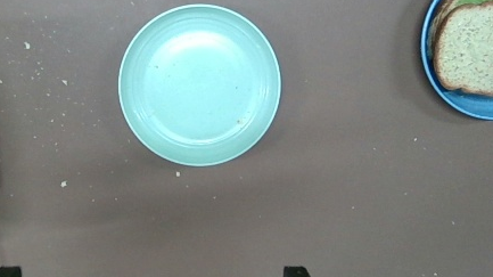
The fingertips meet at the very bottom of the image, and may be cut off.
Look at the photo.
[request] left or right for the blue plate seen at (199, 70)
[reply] right
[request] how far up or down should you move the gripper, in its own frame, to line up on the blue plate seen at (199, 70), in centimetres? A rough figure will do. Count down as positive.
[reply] -8
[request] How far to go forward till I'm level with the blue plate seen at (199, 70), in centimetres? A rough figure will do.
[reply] 39
